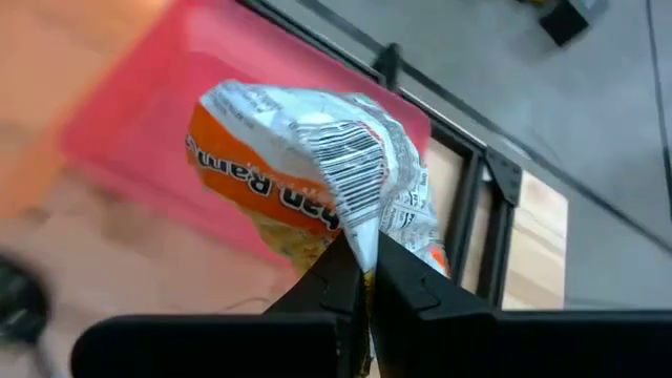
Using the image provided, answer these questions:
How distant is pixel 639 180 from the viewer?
2287 millimetres

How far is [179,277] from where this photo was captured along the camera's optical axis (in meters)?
0.272

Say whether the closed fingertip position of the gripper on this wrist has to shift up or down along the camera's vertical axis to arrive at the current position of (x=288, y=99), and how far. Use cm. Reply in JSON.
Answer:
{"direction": "up", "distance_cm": 4.4}

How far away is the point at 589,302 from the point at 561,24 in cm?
197.9

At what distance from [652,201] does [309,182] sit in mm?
3036

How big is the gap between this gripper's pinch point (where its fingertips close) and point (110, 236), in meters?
0.240

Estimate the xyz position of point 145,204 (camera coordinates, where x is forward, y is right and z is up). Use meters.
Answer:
(0.280, -0.155, -0.014)

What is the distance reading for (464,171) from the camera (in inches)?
16.62

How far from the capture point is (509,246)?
1.295ft

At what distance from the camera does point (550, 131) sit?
209.9cm

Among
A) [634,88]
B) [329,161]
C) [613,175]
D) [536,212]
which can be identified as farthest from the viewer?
[634,88]

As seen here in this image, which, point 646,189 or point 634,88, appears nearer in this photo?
point 646,189

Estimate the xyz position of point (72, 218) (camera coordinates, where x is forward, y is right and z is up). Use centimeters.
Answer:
(25.7, -19.9, -2.4)

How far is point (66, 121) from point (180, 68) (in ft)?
0.352

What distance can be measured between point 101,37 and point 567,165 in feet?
7.777

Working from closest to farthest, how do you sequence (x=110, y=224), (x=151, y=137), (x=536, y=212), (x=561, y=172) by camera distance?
(x=110, y=224), (x=151, y=137), (x=536, y=212), (x=561, y=172)

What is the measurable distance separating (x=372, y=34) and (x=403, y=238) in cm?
188.6

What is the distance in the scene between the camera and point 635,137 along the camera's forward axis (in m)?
2.464

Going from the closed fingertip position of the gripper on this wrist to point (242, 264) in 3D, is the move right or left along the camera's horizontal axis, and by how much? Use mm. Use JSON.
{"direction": "left", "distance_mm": 90}

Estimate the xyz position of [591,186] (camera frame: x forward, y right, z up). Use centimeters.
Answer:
(206.4, 157.2, 0.3)

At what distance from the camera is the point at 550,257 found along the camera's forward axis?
43.5cm

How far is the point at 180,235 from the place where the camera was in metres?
0.282

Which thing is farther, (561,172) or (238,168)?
(561,172)

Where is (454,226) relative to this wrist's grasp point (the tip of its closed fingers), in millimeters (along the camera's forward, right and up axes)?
(273, 124, -25)

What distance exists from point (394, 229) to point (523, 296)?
0.369 metres

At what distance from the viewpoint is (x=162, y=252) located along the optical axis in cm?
27.3

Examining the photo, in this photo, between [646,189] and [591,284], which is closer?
[591,284]
